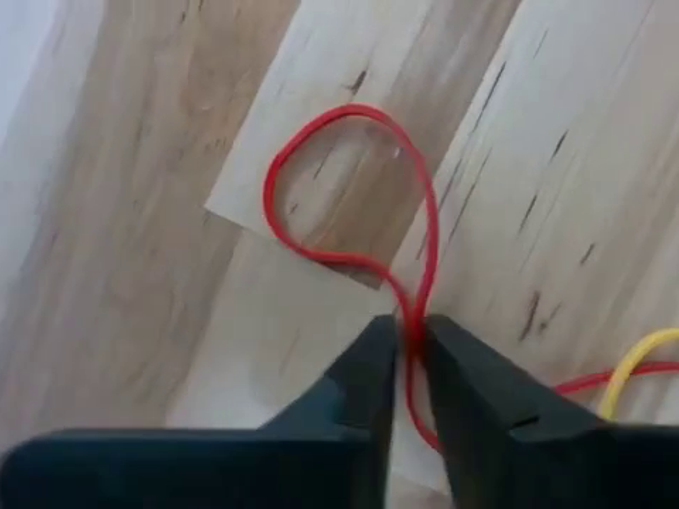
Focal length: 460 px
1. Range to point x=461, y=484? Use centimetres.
7.7 cm from the camera.
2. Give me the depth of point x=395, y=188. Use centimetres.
It's roughly 10.4 cm from the lens.
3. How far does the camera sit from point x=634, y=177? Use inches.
Approximately 4.1 in.
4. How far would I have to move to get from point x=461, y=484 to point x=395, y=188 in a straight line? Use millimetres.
Somewhere around 61 mm.
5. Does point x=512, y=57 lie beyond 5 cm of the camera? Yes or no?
Yes.
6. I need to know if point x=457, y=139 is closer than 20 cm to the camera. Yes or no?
Yes.
